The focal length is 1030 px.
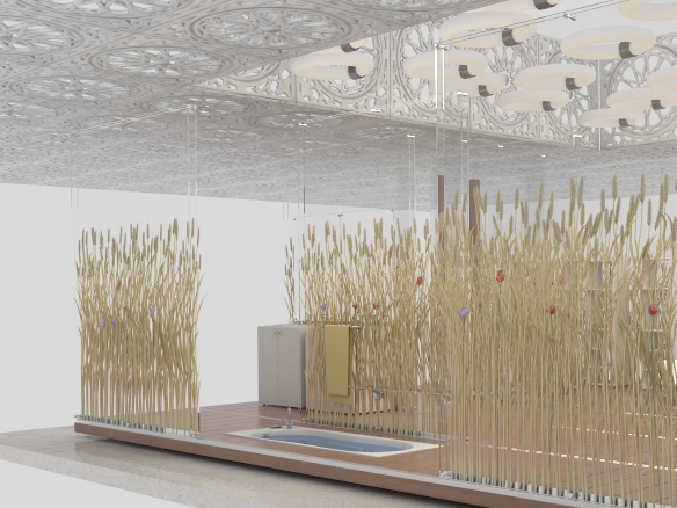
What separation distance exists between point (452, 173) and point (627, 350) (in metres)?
1.51

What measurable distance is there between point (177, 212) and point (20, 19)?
7.53 feet

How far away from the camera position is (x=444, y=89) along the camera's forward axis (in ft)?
20.3

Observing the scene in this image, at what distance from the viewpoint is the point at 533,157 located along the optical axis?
5.72m

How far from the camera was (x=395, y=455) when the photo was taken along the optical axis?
7.07 m

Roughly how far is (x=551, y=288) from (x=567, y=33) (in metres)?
1.36

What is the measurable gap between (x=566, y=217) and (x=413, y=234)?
251cm

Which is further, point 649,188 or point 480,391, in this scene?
point 480,391

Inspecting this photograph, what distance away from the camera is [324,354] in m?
8.68

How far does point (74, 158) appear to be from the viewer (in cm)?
924

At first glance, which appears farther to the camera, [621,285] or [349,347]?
[349,347]

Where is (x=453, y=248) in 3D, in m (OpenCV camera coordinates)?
(0.68, -0.03, 6.10)

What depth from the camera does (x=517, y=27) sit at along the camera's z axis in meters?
5.82

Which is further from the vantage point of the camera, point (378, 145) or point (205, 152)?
point (205, 152)

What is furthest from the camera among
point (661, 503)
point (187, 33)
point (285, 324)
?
point (285, 324)

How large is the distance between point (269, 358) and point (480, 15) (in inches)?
168

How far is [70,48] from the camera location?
6919 mm

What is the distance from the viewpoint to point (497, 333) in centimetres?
586

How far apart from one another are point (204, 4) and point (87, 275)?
12.5ft

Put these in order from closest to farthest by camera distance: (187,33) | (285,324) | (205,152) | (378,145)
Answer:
(187,33), (378,145), (285,324), (205,152)

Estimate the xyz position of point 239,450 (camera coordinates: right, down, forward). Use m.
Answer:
(-0.73, 1.45, 7.52)

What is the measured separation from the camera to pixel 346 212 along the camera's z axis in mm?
8524

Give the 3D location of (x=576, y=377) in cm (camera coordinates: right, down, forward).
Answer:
(126, 66, 549)
